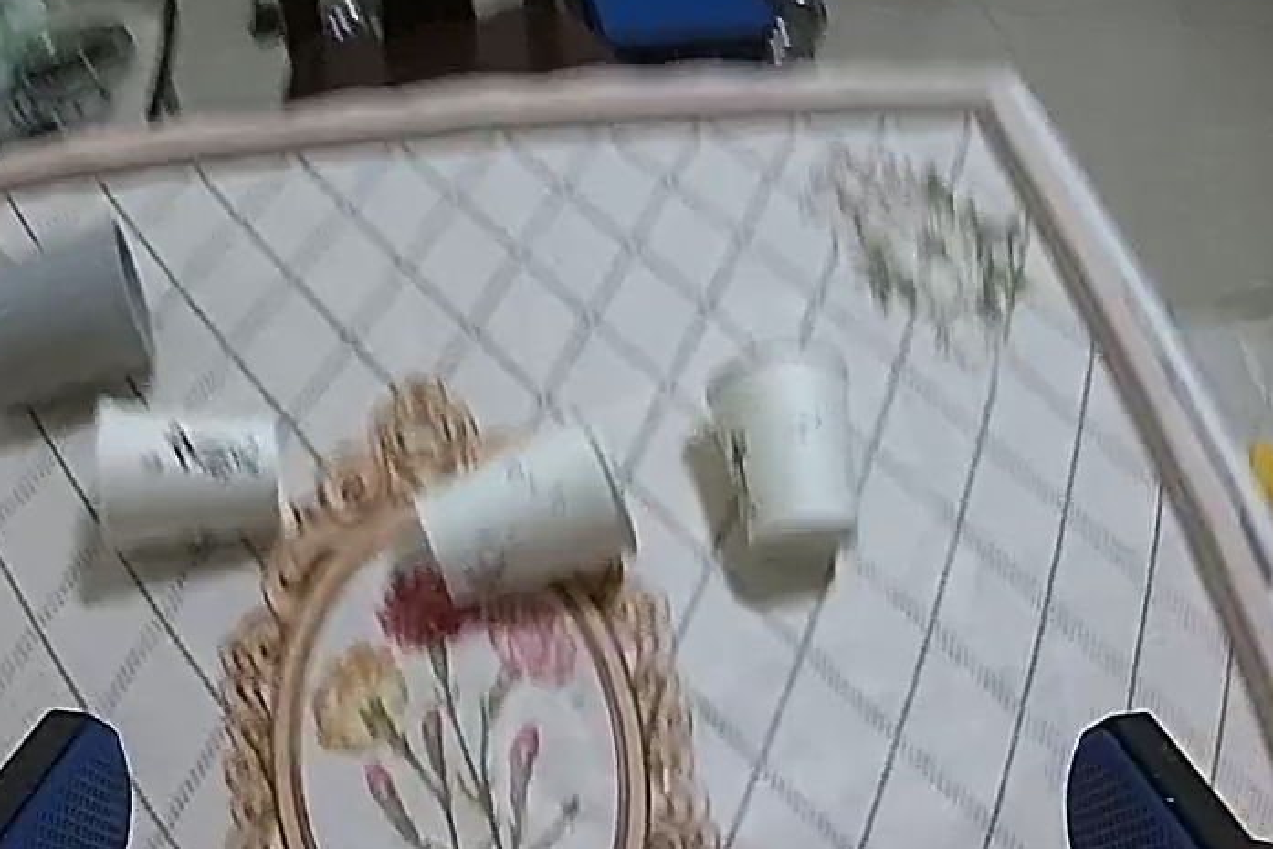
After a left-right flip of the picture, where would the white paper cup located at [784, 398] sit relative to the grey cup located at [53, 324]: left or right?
left
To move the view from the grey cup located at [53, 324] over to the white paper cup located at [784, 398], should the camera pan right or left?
right
